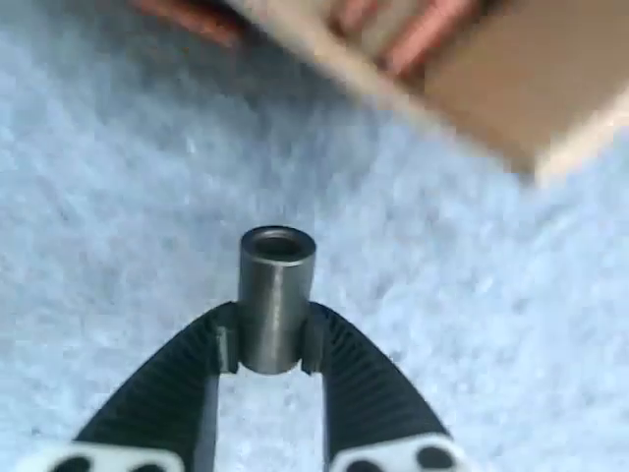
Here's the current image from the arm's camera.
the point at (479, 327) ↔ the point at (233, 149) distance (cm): 9
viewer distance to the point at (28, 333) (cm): 15
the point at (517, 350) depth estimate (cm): 15
